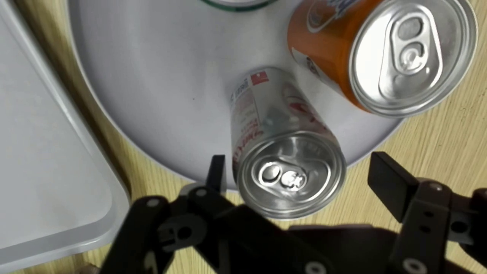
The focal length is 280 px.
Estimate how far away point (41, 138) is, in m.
0.230
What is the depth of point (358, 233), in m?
0.090
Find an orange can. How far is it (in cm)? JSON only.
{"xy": [331, 49], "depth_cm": 12.7}
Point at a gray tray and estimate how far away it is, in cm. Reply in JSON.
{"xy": [46, 133], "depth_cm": 22.8}
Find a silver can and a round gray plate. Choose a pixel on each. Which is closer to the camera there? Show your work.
Silver can: pixel (283, 145), depth ≈ 12.8 cm
Round gray plate: pixel (163, 88), depth ≈ 21.8 cm
Comparison: 12.8 < 21.8
Answer: silver can
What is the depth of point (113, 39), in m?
0.199
